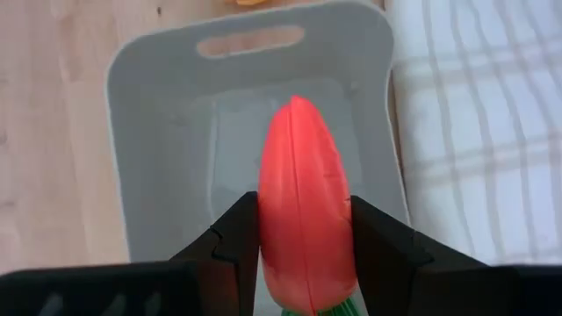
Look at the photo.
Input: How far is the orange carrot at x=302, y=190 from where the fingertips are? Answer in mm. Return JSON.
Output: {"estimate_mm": 25}
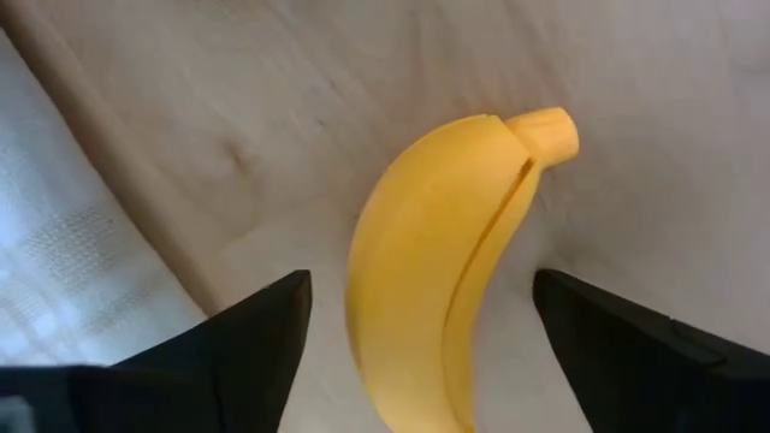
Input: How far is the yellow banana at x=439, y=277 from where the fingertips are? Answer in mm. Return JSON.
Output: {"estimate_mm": 26}
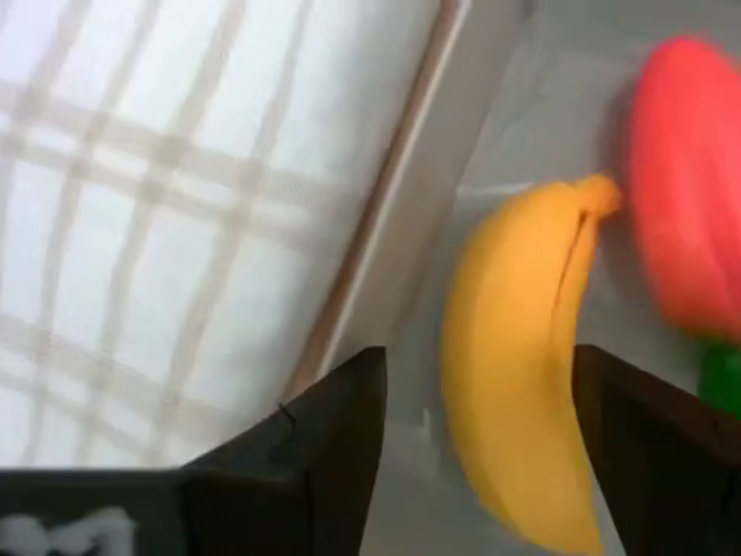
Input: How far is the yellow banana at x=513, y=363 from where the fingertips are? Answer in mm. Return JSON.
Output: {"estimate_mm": 9}
